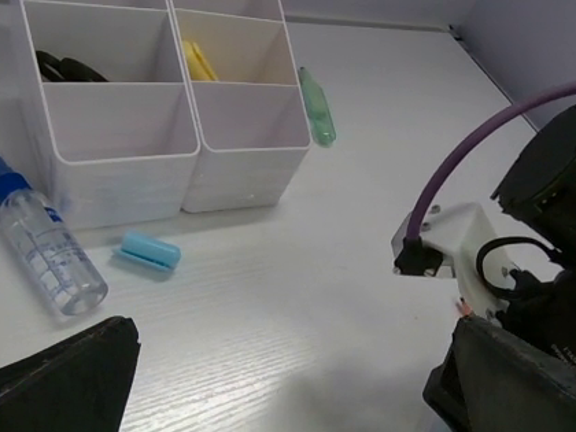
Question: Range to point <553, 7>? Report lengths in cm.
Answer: Depth: 75.6 centimetres.

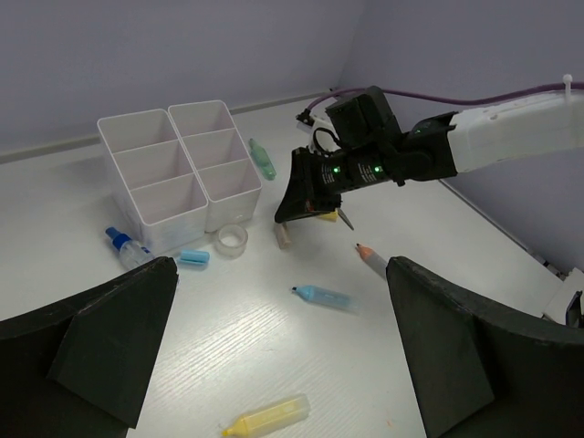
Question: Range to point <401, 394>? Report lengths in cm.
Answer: Depth: 46.0 centimetres.

